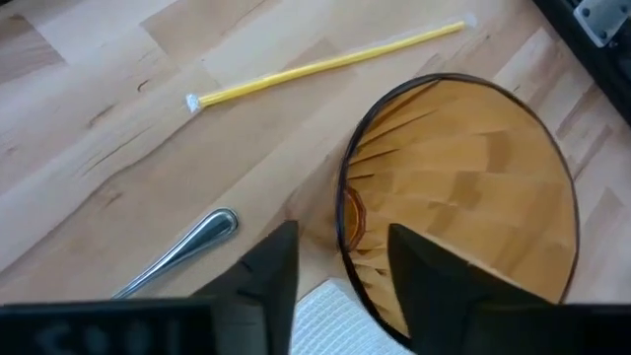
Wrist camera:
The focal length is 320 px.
Guess how far pixel (4, 218) is from the lens. (Unit: millimeters)
191 millimeters
Please determine how far apart pixel (51, 287) and pixel (67, 108) are. (Unit: millimeters)
113 millimeters
Any idea how far pixel (430, 324) is from pixel (94, 277) in millimeters?
211 millimeters
Which is nearer in depth, pixel (438, 329) or pixel (51, 287)?
pixel (438, 329)
Checking: how far is pixel (430, 324) from my camera right now in millimeters?
75 millimeters
